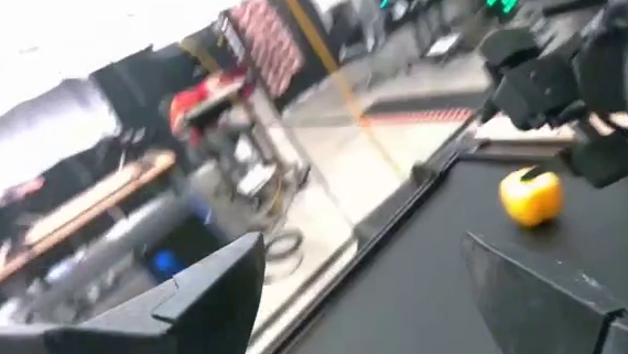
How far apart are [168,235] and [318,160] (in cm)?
166.2

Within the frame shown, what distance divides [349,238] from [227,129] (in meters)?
1.897

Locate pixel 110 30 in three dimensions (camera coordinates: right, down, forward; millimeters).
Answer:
(-1601, -1155, 2894)

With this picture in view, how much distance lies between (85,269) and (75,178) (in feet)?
2.733

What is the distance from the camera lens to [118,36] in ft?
9.588

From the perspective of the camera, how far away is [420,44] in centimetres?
440.6

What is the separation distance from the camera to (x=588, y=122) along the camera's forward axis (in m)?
0.324

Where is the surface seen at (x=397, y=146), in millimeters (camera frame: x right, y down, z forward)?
(721, -264, 3069)

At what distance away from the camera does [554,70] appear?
313 mm

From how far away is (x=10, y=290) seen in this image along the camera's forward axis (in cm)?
226.1

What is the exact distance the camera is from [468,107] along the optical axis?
3.043m

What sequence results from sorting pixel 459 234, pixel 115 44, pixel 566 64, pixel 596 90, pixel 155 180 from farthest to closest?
pixel 115 44, pixel 155 180, pixel 459 234, pixel 566 64, pixel 596 90

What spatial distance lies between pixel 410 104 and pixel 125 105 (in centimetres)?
268.8

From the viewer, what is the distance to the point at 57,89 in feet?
9.345

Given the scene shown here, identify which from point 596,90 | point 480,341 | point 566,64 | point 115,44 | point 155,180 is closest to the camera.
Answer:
point 596,90

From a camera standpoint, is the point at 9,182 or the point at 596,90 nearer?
the point at 596,90

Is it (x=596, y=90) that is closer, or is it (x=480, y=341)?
(x=596, y=90)

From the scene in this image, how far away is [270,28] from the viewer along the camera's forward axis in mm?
3635

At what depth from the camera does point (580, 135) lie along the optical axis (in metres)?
0.324

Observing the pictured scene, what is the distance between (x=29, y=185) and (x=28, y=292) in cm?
87.3

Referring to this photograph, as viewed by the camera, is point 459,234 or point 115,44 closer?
point 459,234

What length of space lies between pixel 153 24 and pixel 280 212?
6.088 feet

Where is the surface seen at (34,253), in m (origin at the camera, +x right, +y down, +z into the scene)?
(-1.703, 0.466, 2.213)
